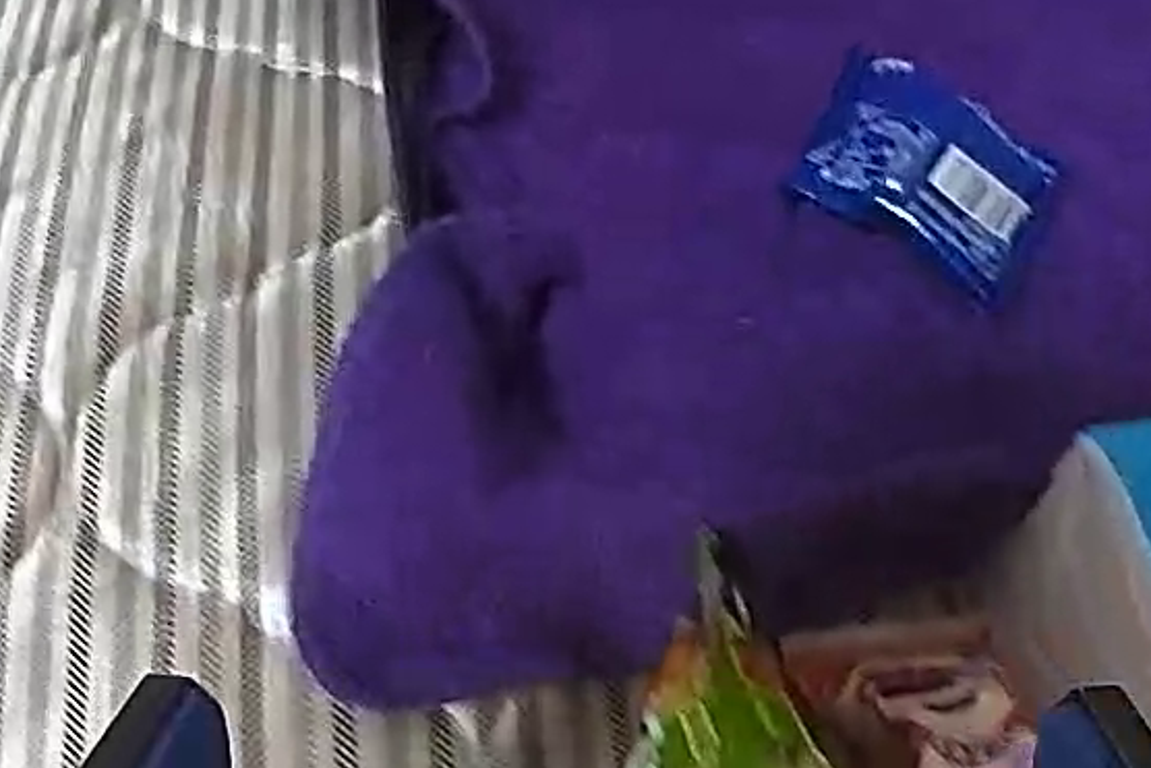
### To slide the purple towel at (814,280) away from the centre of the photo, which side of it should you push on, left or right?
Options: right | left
left

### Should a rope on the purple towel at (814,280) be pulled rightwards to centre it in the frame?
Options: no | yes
no

